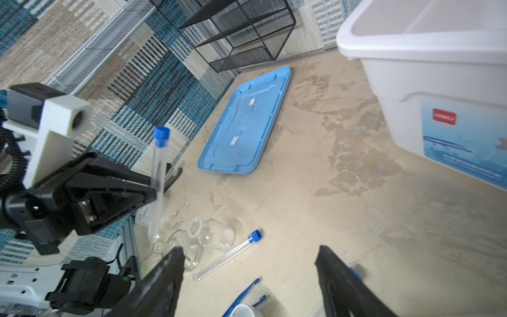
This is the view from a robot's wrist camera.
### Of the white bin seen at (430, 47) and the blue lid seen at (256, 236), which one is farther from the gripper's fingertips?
the blue lid

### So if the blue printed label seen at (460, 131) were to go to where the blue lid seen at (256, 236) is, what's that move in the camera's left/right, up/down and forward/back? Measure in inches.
left: 6.5 inches, down: 5.7 inches, forward: 6.0 inches

